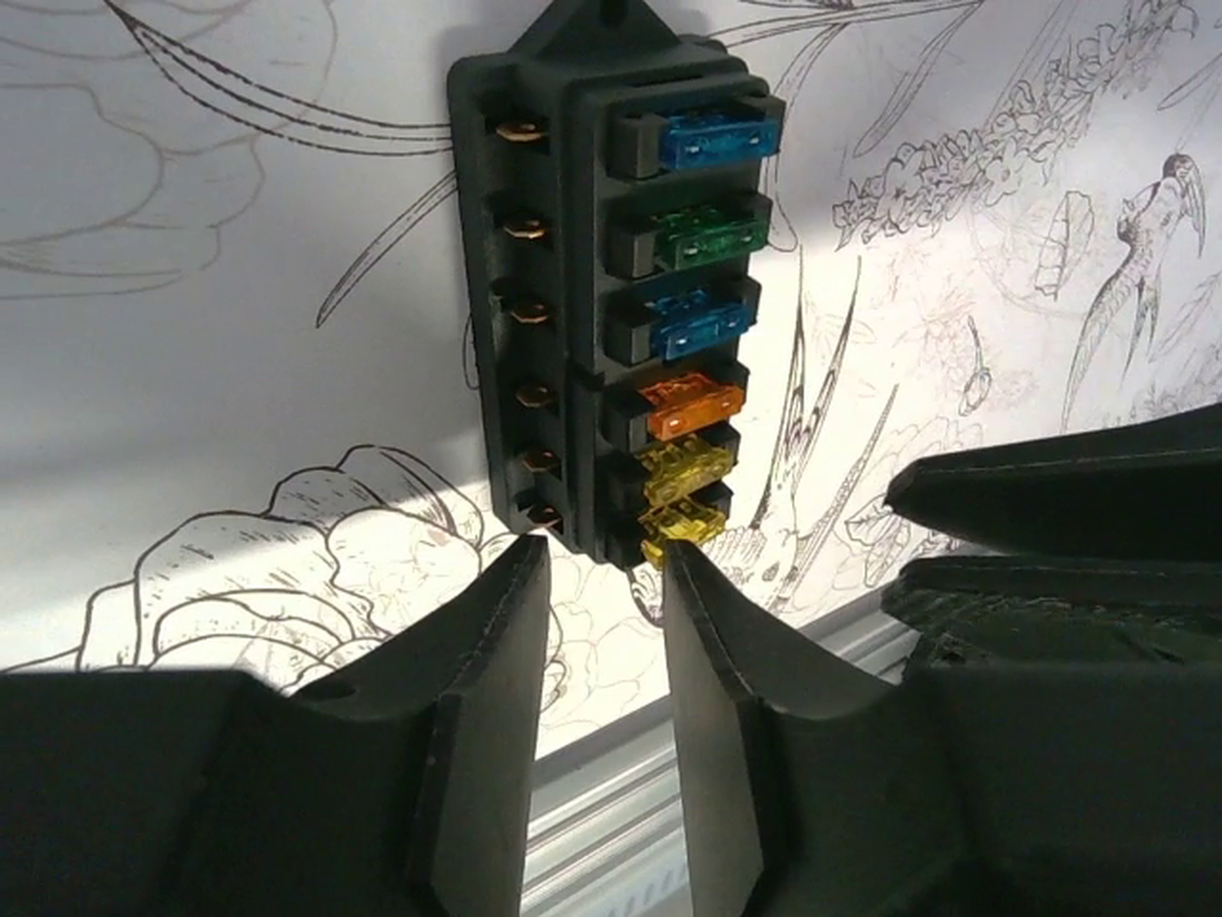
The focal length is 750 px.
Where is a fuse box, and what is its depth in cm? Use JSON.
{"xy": [617, 134], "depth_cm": 10.6}
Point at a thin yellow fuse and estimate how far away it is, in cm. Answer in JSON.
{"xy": [680, 467], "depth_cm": 14.4}
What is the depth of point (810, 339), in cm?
20.7
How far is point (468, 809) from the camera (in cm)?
6.7
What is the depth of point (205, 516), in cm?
12.9
